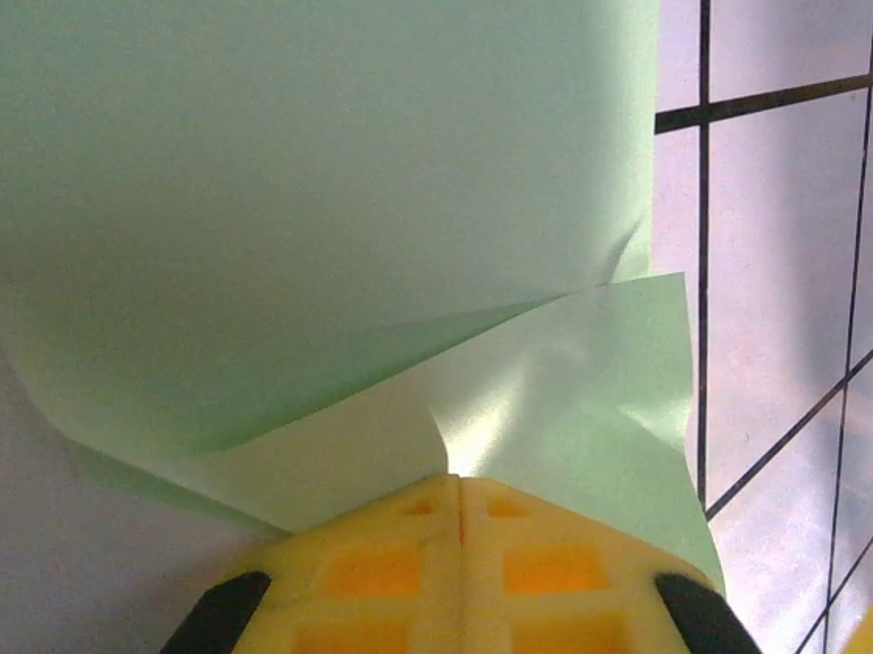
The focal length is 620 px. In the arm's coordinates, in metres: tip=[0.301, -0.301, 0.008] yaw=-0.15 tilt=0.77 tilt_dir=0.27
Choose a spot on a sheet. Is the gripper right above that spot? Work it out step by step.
Sheet: pixel (306, 142)
Going straight down, the gripper lands at: (446, 505)
Error right in the picture: about -0.022 m
Error up in the picture: about 0.053 m
Picture right, in the arm's axes = (cos(yaw), sin(yaw)) = (cos(-0.15), sin(-0.15)) = (0.989, -0.149)
Picture up, in the arm's axes = (-sin(yaw), cos(yaw)) = (0.149, 0.989)
Move = error right * picture right + error up * picture up = -0.022 * (0.989, -0.149) + 0.053 * (0.149, 0.989) = (-0.014, 0.056) m
Target = tip + move = (0.301, -0.301) + (-0.014, 0.056) = (0.287, -0.245) m
Distance to move = sqrt((-0.014)^2 + 0.056^2) = 0.058 m
Lined up (within 0.02 m)? 0.058 >= 0.02, so no
